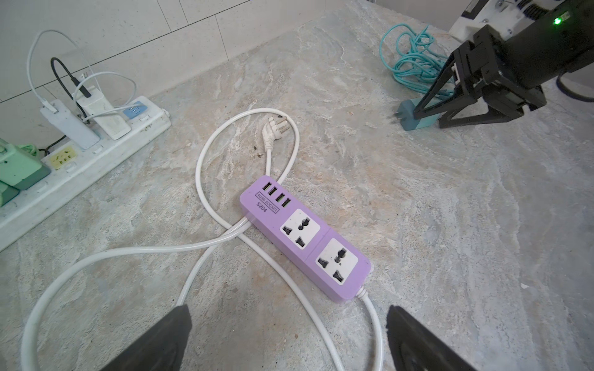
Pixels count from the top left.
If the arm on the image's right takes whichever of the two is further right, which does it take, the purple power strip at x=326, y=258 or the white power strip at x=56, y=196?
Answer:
the purple power strip
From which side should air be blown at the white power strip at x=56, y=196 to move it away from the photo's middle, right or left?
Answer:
right
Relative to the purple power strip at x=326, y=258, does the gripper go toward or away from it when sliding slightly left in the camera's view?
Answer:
away from
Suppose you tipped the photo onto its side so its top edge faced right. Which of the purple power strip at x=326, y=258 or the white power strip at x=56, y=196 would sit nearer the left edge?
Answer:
the purple power strip
